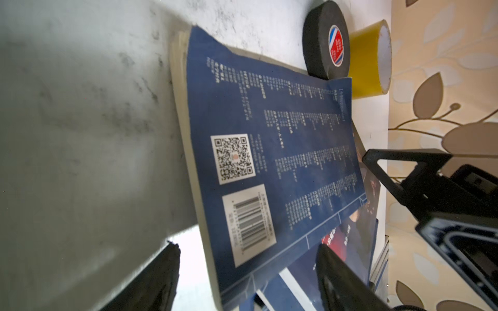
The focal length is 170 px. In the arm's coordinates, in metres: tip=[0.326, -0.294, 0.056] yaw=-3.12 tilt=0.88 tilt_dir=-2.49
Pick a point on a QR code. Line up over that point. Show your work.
QR code: pixel (234, 158)
Spot straight below the gripper: (248, 253)
Gap right in the image ≈ -0.003 m
Gap up in the image ≈ 0.049 m
Image right, in the arm's axes = (cos(yaw), sin(yaw)) = (cos(-3.12), sin(-3.12)) = (-1.000, -0.022)
Image up, in the arm's axes = (-sin(yaw), cos(yaw)) = (0.022, -1.000)
Move = gap right × image right + gap up × image up = -0.003 × (-1.000, -0.022) + 0.049 × (0.022, -1.000) = (0.004, -0.049) m
New position = tip + move = (0.326, -0.294) + (0.004, -0.049) = (0.330, -0.343) m
Distance to move = √(0.004² + (-0.049)²) = 0.049 m
Lined up before the move (within 0.02 m)? 0.049 ≥ 0.02, so no
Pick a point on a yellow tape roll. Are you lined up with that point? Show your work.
Yellow tape roll: pixel (369, 59)
Spot straight below the gripper: (248, 253)
Gap right in the image ≈ 0.197 m
Gap up in the image ≈ 0.163 m
Image right, in the arm's axes = (cos(yaw), sin(yaw)) = (cos(-3.12), sin(-3.12)) = (-1.000, -0.022)
Image up, in the arm's axes = (-sin(yaw), cos(yaw)) = (0.022, -1.000)
Move = gap right × image right + gap up × image up = 0.197 × (-1.000, -0.022) + 0.163 × (0.022, -1.000) = (-0.193, -0.167) m
New position = tip + move = (0.326, -0.294) + (-0.193, -0.167) = (0.133, -0.461) m
Distance to move = √((-0.193)² + (-0.167)²) = 0.255 m
Lined up (within 0.02 m)? 0.255 ≥ 0.02, so no
